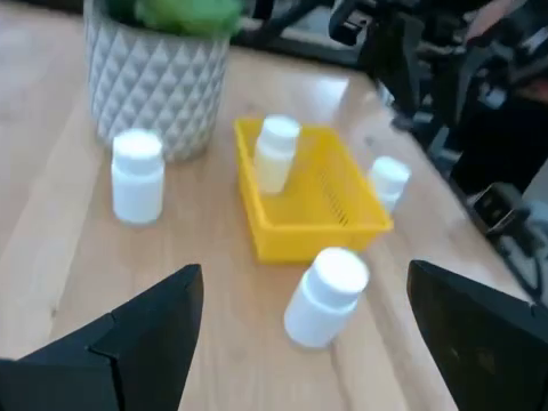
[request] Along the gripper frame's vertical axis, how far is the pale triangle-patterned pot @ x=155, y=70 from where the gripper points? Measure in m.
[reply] Up by 0.060 m.
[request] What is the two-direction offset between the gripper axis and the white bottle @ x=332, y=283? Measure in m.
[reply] Right by 0.029 m / down by 0.066 m.
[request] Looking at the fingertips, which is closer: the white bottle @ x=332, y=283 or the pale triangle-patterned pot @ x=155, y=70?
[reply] The white bottle.
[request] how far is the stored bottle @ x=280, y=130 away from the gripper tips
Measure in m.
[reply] Approx. 0.254 m.
